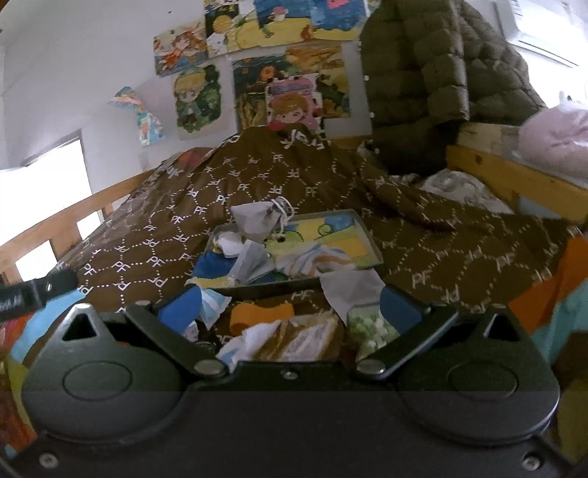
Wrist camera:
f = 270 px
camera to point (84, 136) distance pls 125.3 cm
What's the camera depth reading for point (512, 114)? 52.0 cm
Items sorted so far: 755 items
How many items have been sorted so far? So far, 755 items have been sorted.
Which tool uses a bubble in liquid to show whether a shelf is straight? A spirit level
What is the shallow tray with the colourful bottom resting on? Brown patterned bedding
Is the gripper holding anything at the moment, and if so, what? Nothing, its jaws are open
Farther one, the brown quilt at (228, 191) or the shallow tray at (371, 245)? The brown quilt
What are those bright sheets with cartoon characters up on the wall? Posters
